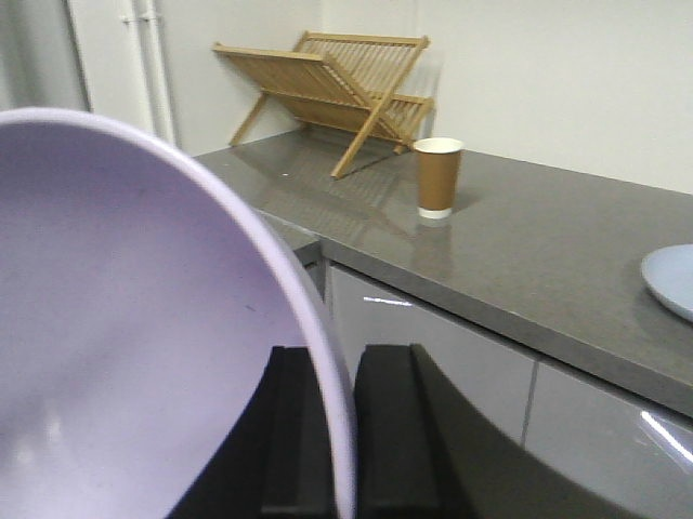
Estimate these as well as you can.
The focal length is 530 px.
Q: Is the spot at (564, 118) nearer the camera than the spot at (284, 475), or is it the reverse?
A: Of the two, the spot at (564, 118) and the spot at (284, 475), the one nearest the camera is the spot at (284, 475).
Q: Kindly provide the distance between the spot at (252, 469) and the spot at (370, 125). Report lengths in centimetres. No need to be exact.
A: Measured point to point, the spot at (252, 469) and the spot at (370, 125) are 120 cm apart.
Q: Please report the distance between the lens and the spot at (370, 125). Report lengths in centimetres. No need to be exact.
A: The camera sees the spot at (370, 125) at a depth of 124 cm.
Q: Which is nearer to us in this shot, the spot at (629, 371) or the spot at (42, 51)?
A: Looking at the spot at (629, 371) and the spot at (42, 51), what sits nearer the lens is the spot at (629, 371).
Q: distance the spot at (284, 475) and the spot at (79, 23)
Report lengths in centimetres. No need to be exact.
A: The straight-line distance between the spot at (284, 475) and the spot at (79, 23) is 131 cm.
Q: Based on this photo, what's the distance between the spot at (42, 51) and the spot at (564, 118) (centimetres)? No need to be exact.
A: Measured point to point, the spot at (42, 51) and the spot at (564, 118) are 113 cm apart.
